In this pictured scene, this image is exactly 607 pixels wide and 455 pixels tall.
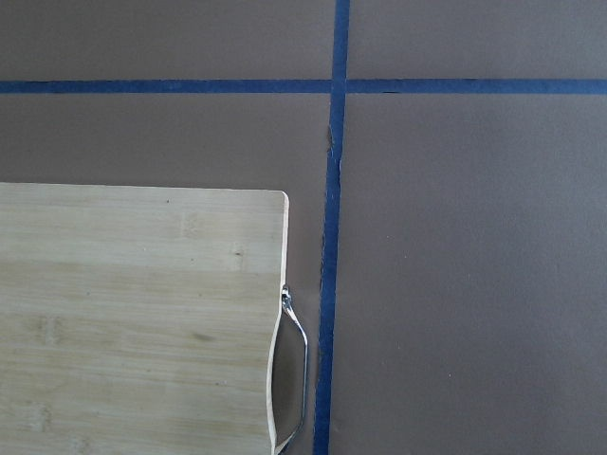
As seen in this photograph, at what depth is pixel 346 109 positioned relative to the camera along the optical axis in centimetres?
31.1

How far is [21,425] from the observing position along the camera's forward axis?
295 mm

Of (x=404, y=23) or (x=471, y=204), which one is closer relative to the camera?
(x=471, y=204)

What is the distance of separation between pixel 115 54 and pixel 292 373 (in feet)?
0.896

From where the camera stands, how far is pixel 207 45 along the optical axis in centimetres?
33.0

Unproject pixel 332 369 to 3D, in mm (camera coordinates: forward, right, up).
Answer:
(289, 18, -94)

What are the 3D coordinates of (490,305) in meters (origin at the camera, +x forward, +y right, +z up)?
(0.284, 0.120, -0.052)

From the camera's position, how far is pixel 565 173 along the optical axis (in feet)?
0.948

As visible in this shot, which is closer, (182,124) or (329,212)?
(329,212)

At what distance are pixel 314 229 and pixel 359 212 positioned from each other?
1.31 inches

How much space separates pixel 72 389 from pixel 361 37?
316mm

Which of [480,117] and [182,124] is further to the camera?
[182,124]

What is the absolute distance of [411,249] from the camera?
29.4cm

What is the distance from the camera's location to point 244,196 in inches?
11.83

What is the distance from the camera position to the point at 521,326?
0.280 m

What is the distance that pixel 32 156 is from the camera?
13.13 inches

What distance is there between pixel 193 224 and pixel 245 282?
55mm

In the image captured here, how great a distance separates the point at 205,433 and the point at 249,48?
27.0 centimetres

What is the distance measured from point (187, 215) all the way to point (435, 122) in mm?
183

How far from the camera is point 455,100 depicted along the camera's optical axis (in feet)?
0.995

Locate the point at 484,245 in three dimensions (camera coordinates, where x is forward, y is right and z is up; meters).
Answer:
(0.289, 0.118, -0.013)
